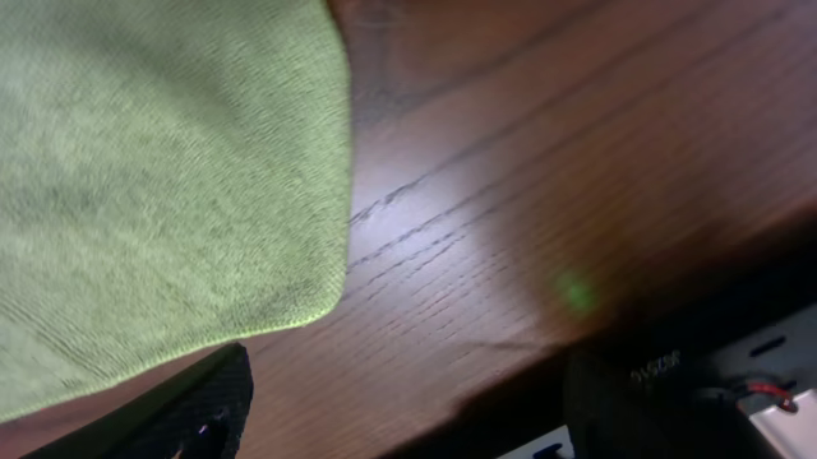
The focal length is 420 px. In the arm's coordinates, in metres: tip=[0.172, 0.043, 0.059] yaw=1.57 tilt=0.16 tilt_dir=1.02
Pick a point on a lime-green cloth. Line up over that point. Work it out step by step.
Lime-green cloth: at (174, 97)
Going straight down, the gripper lands at: (378, 226)
Gap right in the image ~ -0.061 m
Gap up in the image ~ 0.050 m
Image right, in the arm's axes = (cos(yaw), sin(yaw)) = (cos(1.57), sin(1.57)) = (0.001, 1.000)
Image up, in the arm's axes = (-sin(yaw), cos(yaw)) = (-1.000, 0.001)
Move = gap right * image right + gap up * image up = -0.061 * (0.001, 1.000) + 0.050 * (-1.000, 0.001) = (-0.050, -0.061) m
Goal = tip + move = (0.172, 0.043) + (-0.050, -0.061) = (0.122, -0.018) m
Length of the move = sqrt((-0.050)**2 + (-0.061)**2) = 0.079 m
Lined up before moving (within 0.02 m)? 0.079 >= 0.02, so no
